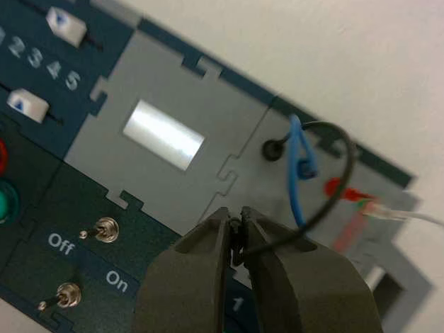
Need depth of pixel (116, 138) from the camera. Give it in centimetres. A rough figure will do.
19
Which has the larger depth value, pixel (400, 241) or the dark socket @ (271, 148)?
pixel (400, 241)
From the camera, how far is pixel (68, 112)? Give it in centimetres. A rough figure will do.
19
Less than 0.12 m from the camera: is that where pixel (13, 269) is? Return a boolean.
false
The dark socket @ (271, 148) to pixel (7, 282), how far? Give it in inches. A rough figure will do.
8
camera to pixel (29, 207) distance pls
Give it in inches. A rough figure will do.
8
